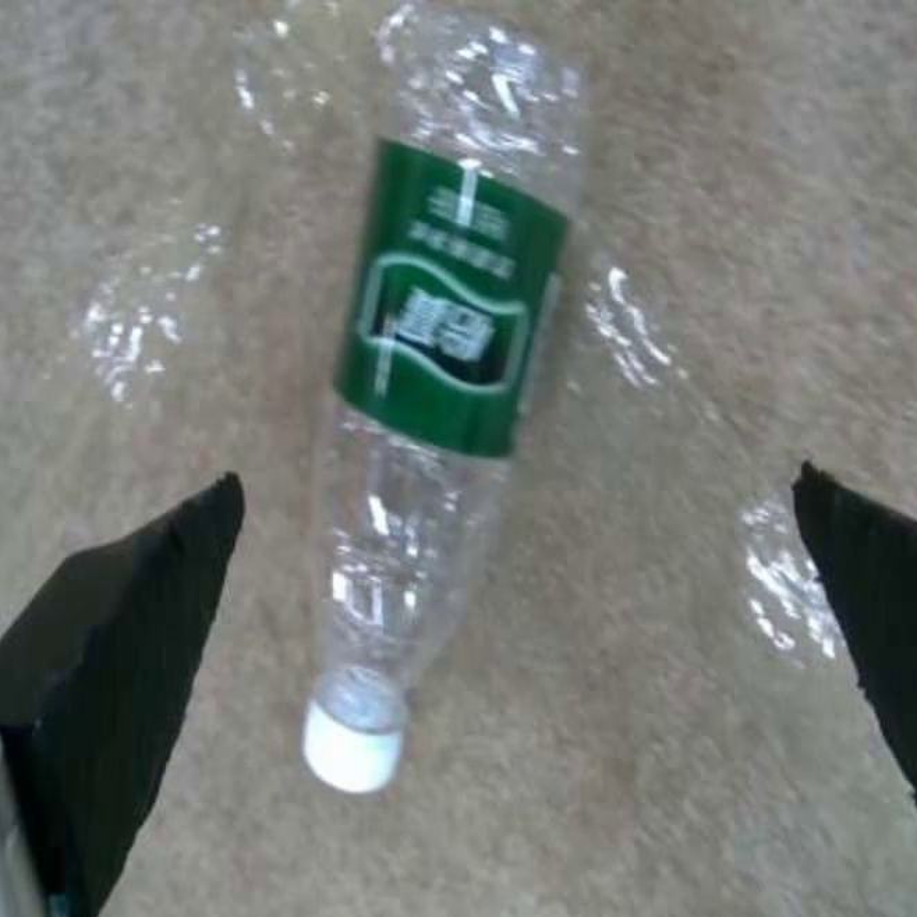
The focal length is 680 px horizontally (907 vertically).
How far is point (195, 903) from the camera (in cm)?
28.9
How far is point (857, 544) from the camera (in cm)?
10.4
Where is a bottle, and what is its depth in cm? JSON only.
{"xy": [478, 172], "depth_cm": 17.9}
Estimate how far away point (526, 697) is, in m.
0.24
